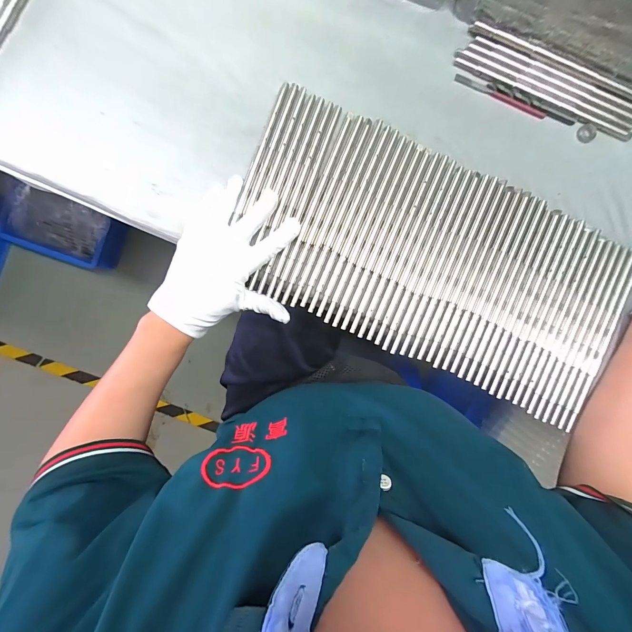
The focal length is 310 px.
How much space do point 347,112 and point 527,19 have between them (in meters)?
0.20

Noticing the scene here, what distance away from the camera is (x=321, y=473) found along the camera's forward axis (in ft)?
0.67

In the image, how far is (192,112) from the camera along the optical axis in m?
0.32

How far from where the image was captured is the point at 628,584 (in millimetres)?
176

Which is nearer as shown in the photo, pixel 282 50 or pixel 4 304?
pixel 282 50

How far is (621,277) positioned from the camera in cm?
33.8

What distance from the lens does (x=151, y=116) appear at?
31.4 centimetres

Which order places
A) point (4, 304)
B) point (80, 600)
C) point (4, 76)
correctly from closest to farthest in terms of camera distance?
point (80, 600) → point (4, 76) → point (4, 304)

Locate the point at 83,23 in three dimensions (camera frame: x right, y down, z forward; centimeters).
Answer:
(-23.2, -29.2, 30.4)

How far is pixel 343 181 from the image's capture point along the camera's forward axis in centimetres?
32.3

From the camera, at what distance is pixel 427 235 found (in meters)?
0.33

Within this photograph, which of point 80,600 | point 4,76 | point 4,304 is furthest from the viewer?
point 4,304

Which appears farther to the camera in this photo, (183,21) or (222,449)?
(183,21)

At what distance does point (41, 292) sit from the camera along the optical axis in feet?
3.28

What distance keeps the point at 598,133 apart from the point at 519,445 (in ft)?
1.99

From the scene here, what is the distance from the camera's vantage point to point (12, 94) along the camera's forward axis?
30.5cm

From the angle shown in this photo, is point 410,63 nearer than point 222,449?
No

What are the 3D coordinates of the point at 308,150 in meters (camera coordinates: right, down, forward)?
(-0.008, -0.173, 0.320)

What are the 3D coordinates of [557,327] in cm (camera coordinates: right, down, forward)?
(26.6, 1.3, 33.6)

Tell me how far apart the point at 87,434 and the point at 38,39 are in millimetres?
393

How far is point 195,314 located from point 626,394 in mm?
439

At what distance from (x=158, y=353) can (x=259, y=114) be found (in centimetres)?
26.7

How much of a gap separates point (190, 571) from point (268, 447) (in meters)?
0.08
